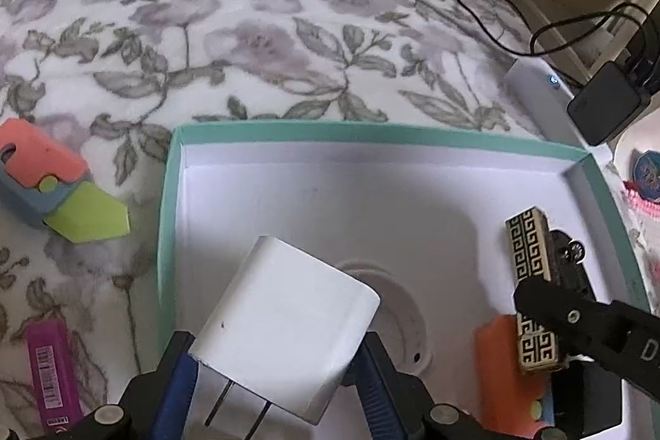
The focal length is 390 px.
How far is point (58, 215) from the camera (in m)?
0.16
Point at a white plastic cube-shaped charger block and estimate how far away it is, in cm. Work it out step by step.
Position in the image: (289, 322)
Endpoints: (251, 391), (321, 262)
Size in the image = sqrt((321 - 251)**2 + (391 - 262)**2) = 147 px
Physical size ~ 4.1 cm
Depth = focal length * physical size / size in the image = 390 * 4.1 / 147 = 10.9 cm
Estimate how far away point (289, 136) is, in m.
0.19
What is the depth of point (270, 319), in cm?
10.5
